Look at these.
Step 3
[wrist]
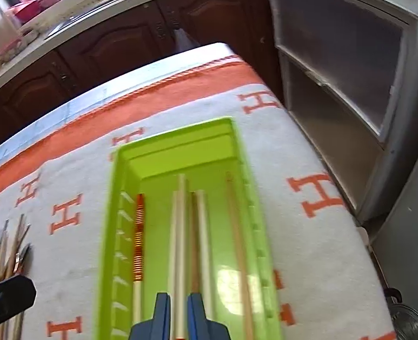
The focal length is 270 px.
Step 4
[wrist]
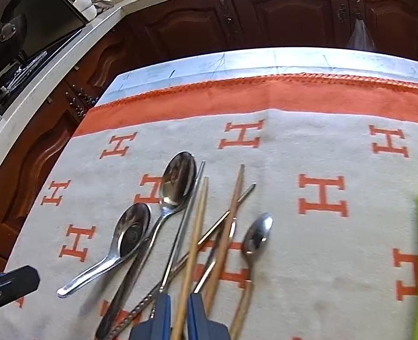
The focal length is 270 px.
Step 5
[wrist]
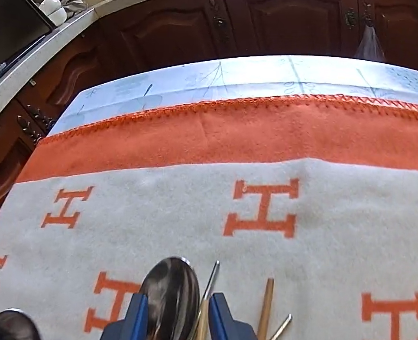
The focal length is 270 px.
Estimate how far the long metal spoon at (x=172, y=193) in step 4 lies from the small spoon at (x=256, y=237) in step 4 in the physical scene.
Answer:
Best guess: 0.094 m.
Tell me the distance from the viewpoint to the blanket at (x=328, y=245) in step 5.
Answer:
0.146 m from the camera.
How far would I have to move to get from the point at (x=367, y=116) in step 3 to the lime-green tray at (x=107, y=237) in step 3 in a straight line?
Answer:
roughly 0.631 m
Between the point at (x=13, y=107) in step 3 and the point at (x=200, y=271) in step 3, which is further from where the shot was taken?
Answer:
The point at (x=13, y=107) in step 3, I'd say.
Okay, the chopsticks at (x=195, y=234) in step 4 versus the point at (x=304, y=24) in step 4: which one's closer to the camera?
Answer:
Should be the chopsticks at (x=195, y=234) in step 4.
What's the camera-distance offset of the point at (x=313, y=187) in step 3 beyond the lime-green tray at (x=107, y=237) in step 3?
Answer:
It's 0.039 m deeper.
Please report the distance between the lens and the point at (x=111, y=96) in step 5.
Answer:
Estimated at 0.357 m.
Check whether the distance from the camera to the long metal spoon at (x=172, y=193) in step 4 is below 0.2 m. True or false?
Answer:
false
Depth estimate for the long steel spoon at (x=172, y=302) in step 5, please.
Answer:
Maybe 0.123 m.
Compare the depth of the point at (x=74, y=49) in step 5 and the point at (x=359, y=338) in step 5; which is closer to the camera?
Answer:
the point at (x=359, y=338) in step 5
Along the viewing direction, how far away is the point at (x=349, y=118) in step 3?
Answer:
I'd say 0.673 m.
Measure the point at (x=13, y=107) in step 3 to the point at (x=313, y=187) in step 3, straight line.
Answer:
approx 1.043 m
